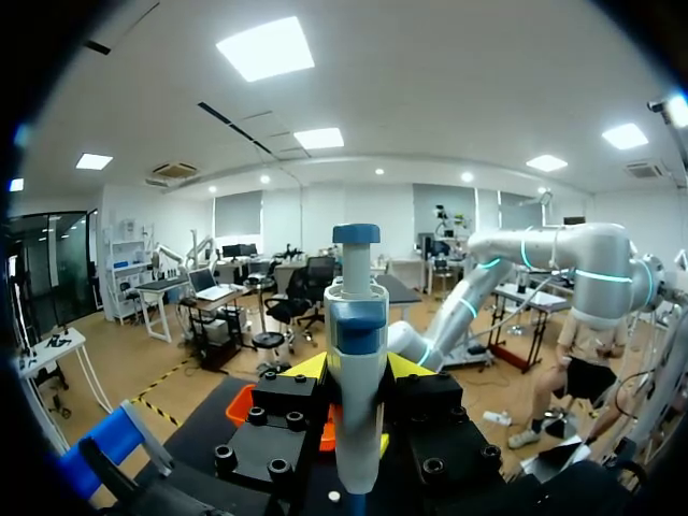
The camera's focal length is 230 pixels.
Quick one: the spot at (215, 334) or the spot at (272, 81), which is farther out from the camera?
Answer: spot at (215, 334)
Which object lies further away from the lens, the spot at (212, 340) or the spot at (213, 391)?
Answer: spot at (212, 340)
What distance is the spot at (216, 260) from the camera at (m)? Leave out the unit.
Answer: 2.80
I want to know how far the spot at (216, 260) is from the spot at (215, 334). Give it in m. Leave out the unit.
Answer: 1.11
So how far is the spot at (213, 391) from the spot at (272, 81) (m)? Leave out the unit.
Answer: 2.17
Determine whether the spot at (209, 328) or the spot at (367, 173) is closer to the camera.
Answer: spot at (209, 328)
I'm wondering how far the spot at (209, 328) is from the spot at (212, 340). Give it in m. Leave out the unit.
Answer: 0.15
